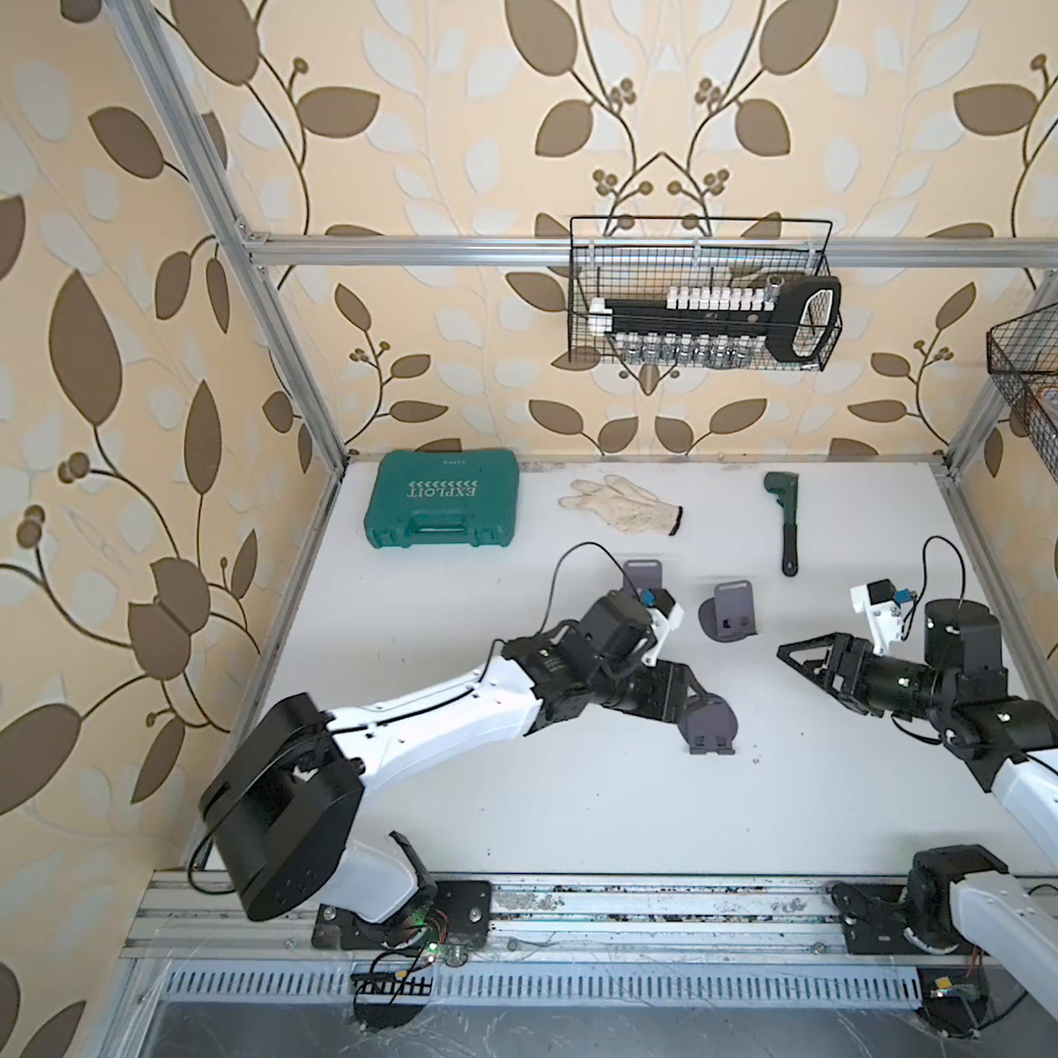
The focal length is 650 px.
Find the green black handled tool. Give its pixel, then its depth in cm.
(786, 488), 116.5 cm
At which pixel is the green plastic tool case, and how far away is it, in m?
(418, 496), 1.113 m
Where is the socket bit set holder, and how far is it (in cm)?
(784, 319), 84.5 cm
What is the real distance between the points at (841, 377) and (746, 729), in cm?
62.0
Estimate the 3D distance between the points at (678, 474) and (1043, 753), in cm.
76.7
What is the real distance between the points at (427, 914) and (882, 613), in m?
0.592
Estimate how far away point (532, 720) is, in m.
0.580
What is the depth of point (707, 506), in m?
1.152
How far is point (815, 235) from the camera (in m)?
0.914
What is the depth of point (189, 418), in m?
0.851
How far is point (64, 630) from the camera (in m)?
0.665
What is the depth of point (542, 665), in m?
0.609
